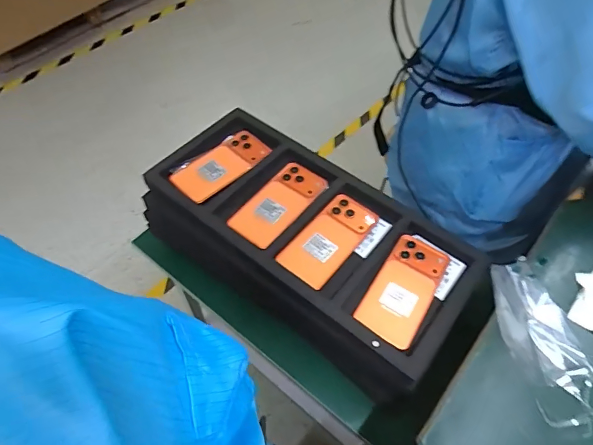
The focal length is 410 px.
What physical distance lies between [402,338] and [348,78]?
61.32 inches

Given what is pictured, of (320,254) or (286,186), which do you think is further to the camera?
(286,186)

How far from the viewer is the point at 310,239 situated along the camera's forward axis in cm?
58.6

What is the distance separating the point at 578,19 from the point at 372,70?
142.6 centimetres

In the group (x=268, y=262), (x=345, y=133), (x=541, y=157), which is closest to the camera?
(x=268, y=262)

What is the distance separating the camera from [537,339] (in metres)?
0.41

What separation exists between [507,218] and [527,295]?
1.113 feet

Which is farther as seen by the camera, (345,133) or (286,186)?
(345,133)

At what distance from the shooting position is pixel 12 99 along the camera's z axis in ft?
5.07

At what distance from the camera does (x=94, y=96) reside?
5.532 ft

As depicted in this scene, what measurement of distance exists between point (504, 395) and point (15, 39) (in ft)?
6.01

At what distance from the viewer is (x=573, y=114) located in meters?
0.49

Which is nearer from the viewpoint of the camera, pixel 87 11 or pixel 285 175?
pixel 285 175

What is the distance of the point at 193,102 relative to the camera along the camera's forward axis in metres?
1.84

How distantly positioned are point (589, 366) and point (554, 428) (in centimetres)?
8.2

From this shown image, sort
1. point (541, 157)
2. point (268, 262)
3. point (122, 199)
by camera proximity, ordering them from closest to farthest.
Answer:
point (268, 262), point (541, 157), point (122, 199)

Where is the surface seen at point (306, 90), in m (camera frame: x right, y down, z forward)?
(0.043, -0.593, 1.851)

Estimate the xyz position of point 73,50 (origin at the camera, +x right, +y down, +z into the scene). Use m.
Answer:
(-0.905, -0.697, 1.653)

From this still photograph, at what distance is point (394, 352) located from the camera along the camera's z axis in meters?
0.49

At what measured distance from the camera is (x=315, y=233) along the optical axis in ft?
1.95

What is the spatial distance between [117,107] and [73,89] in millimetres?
172

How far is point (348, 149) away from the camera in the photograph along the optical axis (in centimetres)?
156.9

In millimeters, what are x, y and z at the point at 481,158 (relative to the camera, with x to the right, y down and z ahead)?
(319, -110, 710)
